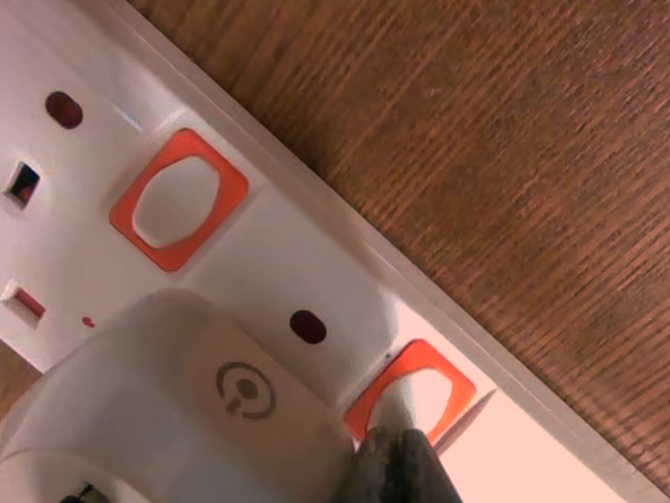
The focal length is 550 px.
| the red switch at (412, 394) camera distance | 96mm |
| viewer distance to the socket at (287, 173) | 101mm |
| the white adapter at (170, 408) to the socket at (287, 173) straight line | 46mm |
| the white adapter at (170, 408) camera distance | 76mm |
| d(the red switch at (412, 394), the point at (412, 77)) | 59mm |
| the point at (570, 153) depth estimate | 97mm |
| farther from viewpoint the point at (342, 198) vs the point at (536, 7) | The point at (342, 198) |
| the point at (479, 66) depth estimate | 97mm |
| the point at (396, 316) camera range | 96mm |
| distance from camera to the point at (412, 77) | 102mm |
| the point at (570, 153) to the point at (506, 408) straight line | 48mm |
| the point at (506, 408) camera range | 95mm |
